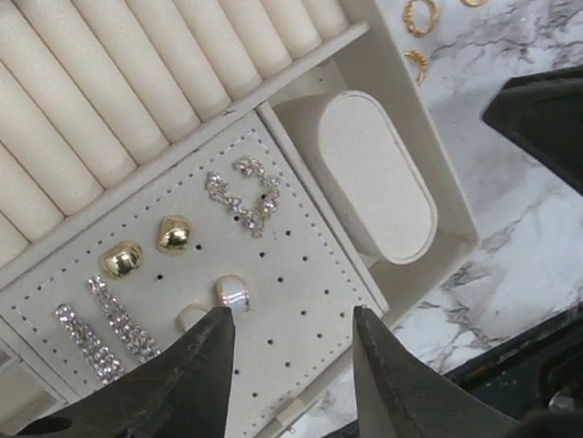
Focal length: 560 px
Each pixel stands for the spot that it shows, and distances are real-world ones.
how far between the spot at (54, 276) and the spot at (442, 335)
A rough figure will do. 249 mm
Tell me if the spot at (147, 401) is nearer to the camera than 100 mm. yes
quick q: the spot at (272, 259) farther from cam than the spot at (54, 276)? yes
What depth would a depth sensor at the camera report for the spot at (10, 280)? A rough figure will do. 163 mm
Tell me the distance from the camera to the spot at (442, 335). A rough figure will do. 346 mm
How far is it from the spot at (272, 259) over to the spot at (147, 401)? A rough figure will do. 117 mm
